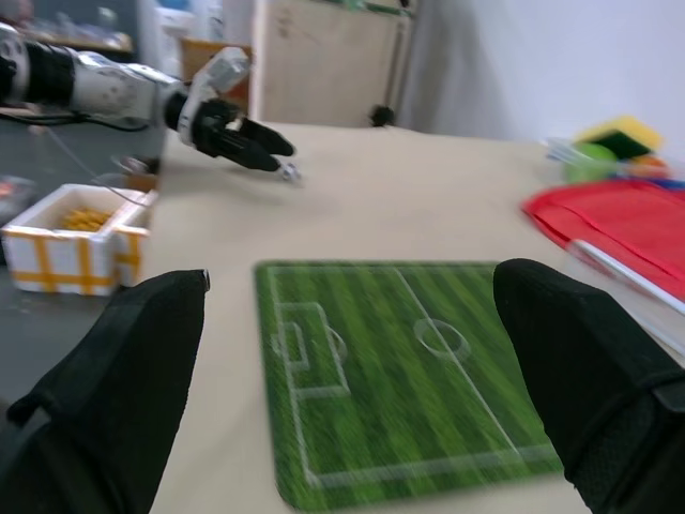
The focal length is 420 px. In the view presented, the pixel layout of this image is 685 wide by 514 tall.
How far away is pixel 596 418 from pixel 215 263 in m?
0.293

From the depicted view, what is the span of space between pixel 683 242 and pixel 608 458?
0.486 metres

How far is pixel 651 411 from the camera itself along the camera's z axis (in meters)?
0.058

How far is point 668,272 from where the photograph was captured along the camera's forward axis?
1.294 feet

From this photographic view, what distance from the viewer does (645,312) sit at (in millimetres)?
331

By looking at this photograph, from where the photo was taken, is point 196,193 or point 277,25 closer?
point 196,193

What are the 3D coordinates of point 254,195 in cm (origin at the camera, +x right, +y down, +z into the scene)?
(-8.8, -6.5, 45.5)

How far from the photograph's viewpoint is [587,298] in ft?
0.239

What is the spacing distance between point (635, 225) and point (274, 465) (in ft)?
1.589

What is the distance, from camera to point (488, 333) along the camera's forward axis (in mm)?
291

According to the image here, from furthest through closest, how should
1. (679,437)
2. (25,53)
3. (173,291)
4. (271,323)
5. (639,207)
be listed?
(639,207)
(25,53)
(271,323)
(173,291)
(679,437)

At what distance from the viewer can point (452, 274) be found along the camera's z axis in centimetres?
35.8

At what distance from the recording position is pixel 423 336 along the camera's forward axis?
10.98 inches

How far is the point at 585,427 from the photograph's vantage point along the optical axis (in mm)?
69

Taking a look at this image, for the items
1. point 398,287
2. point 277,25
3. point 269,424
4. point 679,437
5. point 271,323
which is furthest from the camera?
point 277,25

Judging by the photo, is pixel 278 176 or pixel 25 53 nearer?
pixel 25 53

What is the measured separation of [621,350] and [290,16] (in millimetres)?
1342

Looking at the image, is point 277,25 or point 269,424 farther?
point 277,25

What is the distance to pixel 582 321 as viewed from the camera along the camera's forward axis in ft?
0.227

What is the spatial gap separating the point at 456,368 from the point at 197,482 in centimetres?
15.5

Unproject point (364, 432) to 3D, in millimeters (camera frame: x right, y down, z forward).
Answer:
(14, 86, 206)

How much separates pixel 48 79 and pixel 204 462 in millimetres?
404

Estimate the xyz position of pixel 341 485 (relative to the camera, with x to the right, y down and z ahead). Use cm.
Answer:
(0.3, 9.8, 18.0)
